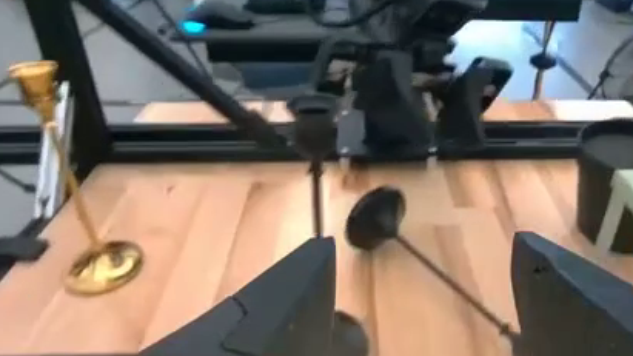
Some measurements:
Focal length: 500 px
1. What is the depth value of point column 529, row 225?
The z-distance from the camera to point column 529, row 225 is 49.9cm.
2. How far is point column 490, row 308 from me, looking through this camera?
The estimated depth of point column 490, row 308 from the camera is 41.1cm.
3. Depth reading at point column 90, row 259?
The distance between the camera and point column 90, row 259 comes out to 48.2cm.
